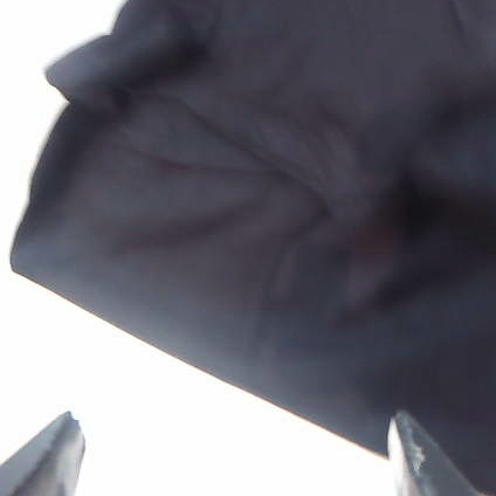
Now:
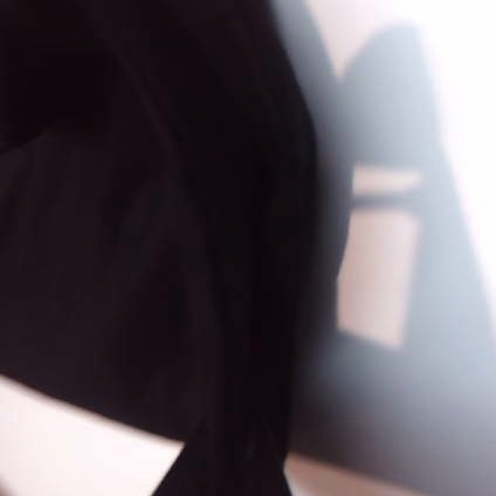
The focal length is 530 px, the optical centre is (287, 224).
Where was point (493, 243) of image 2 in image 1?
out of view
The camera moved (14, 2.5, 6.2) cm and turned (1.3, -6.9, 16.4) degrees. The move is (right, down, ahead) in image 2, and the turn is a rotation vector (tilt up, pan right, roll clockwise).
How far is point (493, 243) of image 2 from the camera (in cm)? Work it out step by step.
Match in image 1: out of view, so can't triangulate
Depth ≈ 9.3 cm
